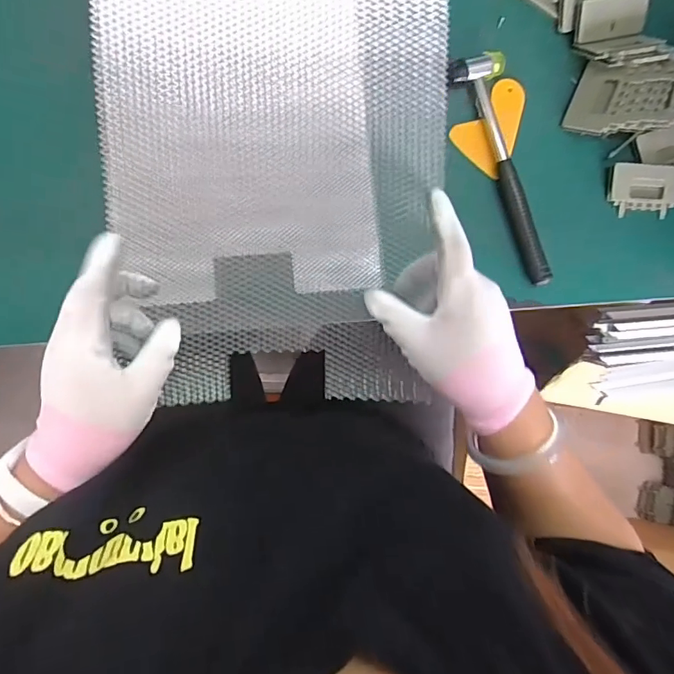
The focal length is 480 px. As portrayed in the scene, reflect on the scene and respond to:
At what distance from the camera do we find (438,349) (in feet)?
1.160

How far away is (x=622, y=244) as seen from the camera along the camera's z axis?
565mm

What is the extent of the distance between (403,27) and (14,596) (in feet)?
1.387

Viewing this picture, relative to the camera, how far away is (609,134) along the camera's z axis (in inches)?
20.68

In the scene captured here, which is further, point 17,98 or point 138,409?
point 17,98

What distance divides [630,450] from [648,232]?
0.799 meters

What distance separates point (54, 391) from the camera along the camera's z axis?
12.28 inches

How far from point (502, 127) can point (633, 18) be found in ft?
0.585

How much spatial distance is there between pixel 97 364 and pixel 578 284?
0.528 metres

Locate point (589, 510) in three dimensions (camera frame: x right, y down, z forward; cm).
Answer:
(19.3, 13.2, 39.3)

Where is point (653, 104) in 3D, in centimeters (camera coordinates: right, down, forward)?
(33.4, -24.8, 51.0)

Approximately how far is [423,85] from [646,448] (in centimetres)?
114.6

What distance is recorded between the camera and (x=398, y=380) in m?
0.395

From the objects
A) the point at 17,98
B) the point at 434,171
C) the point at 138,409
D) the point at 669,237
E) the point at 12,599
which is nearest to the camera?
the point at 12,599

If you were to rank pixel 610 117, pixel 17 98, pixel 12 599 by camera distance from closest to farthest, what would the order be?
1. pixel 12 599
2. pixel 17 98
3. pixel 610 117

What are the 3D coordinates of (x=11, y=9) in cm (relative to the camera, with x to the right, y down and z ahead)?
(-30.8, -30.9, 41.1)

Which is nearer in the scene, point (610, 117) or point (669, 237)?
point (610, 117)

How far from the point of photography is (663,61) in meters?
0.508

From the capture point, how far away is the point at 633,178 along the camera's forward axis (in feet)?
1.716

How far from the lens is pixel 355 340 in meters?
0.389

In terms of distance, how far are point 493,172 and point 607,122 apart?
129mm

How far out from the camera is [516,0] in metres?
0.505
